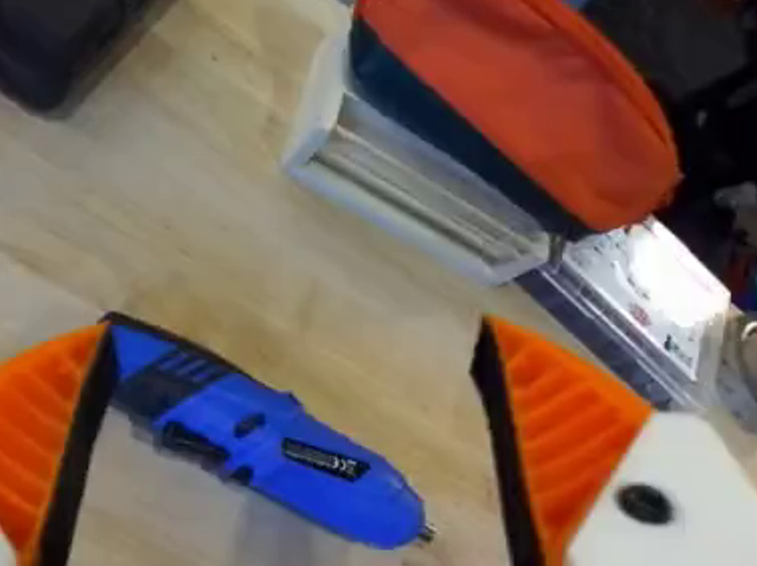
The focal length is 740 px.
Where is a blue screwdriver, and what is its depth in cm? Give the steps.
Location: (221, 420)
Edges: (241, 483), (285, 391)
Apparent span = √((285 − 241)² + (483 − 391)²) = 102 px
Physical span ≈ 5.1 cm
Depth = focal length × physical span ÷ apparent span = 740 × 5.1 ÷ 102 = 37.0 cm
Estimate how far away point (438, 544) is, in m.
0.437
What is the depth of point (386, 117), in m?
0.455
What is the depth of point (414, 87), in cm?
43.5
